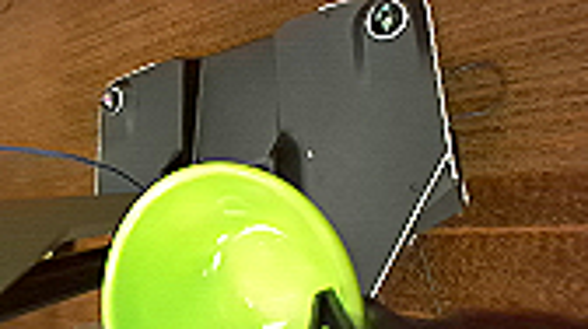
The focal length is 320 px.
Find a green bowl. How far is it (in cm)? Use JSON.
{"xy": [229, 250], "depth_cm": 16.3}
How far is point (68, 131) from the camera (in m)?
1.088
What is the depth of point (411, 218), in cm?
38.2
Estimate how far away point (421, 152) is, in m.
0.394
